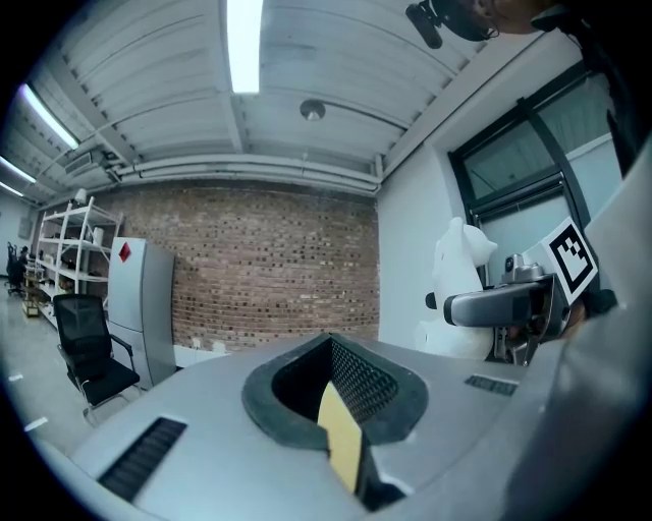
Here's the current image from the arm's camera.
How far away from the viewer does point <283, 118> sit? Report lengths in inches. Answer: 47.2 in
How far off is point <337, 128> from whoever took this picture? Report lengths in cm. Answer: 134.7 cm
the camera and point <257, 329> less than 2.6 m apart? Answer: Yes
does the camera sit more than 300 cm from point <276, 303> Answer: No
